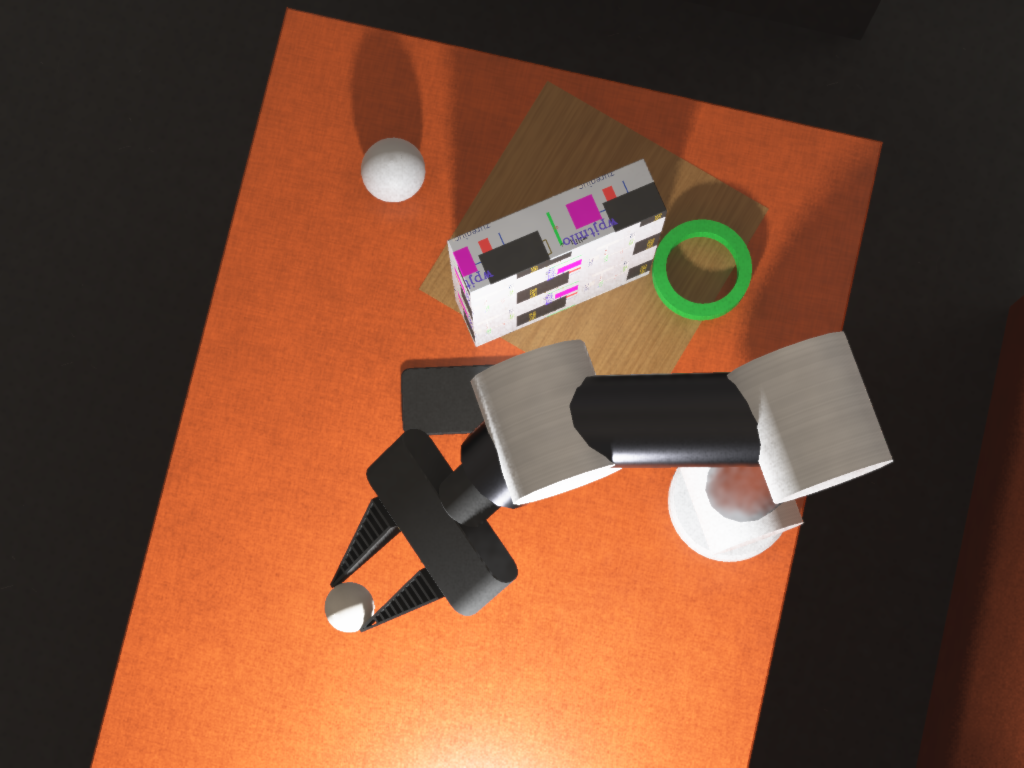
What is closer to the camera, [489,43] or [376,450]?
[376,450]

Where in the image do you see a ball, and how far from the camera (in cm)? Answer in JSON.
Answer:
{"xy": [393, 169], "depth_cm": 227.0}

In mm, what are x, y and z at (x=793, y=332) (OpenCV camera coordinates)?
(293, -54, 2311)

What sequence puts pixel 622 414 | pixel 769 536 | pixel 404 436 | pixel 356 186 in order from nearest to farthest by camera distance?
pixel 622 414
pixel 404 436
pixel 769 536
pixel 356 186

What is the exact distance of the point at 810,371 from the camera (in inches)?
64.15

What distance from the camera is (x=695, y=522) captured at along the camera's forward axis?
224.6cm

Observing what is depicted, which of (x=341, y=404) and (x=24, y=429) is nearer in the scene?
(x=341, y=404)

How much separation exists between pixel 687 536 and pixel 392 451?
1.674 ft

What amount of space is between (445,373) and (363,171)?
22.4 centimetres

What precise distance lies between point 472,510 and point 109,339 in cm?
130.1

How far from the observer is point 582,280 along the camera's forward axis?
219.5 centimetres

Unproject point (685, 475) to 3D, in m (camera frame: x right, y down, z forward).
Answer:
(0.169, 0.089, 2.163)

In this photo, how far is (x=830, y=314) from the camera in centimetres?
231.3

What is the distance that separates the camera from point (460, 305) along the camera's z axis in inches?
89.23

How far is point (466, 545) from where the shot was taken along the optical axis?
1.80 metres

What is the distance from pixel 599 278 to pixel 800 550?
82.9 cm

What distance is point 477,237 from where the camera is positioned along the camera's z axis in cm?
203.0

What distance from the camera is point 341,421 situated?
2297 mm
